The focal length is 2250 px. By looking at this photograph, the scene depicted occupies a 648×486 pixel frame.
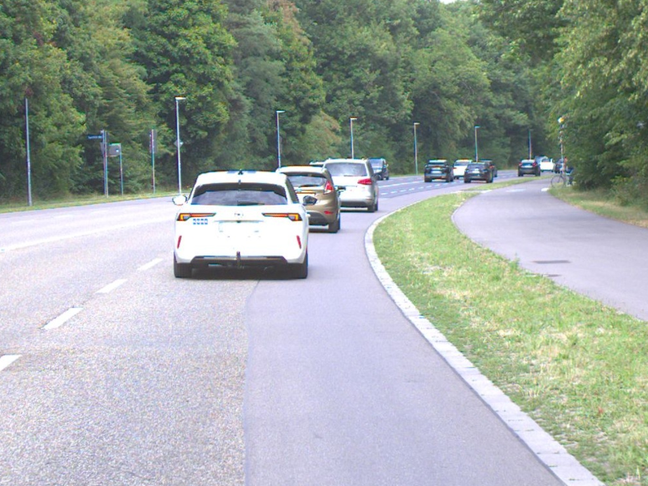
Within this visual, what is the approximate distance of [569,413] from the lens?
13.5 m

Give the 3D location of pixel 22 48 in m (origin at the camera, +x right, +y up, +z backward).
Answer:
(-10.01, 6.41, -74.33)

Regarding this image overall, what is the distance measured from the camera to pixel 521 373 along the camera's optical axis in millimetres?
16173

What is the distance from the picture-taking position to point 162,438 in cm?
1225

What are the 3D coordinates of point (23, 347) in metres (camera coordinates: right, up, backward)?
(-2.44, -0.84, -18.23)

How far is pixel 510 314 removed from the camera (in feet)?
70.8

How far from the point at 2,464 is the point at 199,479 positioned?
1.09 m

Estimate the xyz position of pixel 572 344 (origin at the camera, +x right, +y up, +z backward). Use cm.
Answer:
(200, -81, -1823)

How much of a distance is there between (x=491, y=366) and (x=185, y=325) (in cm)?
458

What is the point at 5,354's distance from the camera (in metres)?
17.6

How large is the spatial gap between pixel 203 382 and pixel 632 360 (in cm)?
319

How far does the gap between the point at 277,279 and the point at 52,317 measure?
24.8 feet

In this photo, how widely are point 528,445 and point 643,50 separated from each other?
127 feet

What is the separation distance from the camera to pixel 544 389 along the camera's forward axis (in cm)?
1506

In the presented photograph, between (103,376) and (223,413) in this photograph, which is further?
(103,376)

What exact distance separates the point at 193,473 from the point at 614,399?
425 centimetres

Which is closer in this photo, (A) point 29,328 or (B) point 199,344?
(B) point 199,344

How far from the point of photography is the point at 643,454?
11714mm

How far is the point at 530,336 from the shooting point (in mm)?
19380

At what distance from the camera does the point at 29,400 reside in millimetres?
14110

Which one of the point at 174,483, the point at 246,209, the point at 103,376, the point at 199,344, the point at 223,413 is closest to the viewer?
the point at 174,483

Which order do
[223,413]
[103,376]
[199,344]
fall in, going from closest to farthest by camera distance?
[223,413] < [103,376] < [199,344]
